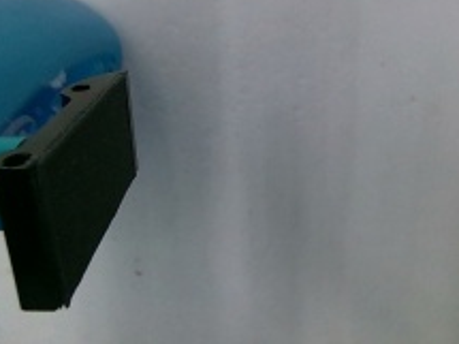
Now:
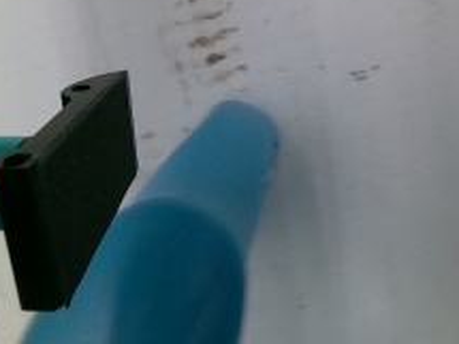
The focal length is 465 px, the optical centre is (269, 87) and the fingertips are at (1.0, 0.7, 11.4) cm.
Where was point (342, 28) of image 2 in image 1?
out of view
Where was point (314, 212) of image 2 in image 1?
[165, 156]
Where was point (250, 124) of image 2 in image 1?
[90, 33]
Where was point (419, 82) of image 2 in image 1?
[311, 6]
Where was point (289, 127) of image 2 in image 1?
[140, 43]
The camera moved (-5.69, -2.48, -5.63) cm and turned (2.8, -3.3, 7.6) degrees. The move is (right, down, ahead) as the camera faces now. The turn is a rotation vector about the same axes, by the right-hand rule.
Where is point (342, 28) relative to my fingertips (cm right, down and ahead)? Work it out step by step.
In image 1: out of view, so can't triangulate
Depth ≈ 25.1 cm
Right of the camera = (x − centre x) × depth / focal length = (342 − 269) × 25.1 / 465 = 3.9 cm
Down from the camera = (y − centre y) × depth / focal length = (28 − 87) × 25.1 / 465 = -3.2 cm
From the fingertips = (right, down, depth) − fingertips = (3.9, -3.2, 25.1) − (1.0, 0.7, 11.4) = (2.9, -3.9, 13.7) cm
Would closing now pinch that exact spot? no
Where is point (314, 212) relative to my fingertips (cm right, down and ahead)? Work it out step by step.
In image 1: (165, 156)
Lens distortion: small
With the camera's turn undone = (165, 156) rotated by (-2.8, 3.3, -7.6) degrees = (203, 190)
Disparity in x = 203 − 314 = -111 px
Pixels from centre = 203 − 269 = -66 px
Depth = (focal length × move right − pixels from centre × move ahead) / disparity = (465 × (-5.69) − (-66) × (-5.63)) / (-111) = (-2645.85 − 371.58) / (-111) = -3017.43 / (-111) = 27.2 cm
Right of the camera = (x − centre x) × depth / focal length = (314 − 269) × 27.2 / 465 = 2.6 cm
Down from the camera = (y − centre y) × depth / focal length = (212 − 87) × 27.2 / 465 = 7.3 cm
From the fingertips = (right, down, depth) − fingertips = (2.6, 7.3, 27.2) − (1.0, 0.7, 11.4) = (1.6, 6.6, 15.8) cm
Would closing now pinch that exact spot? no
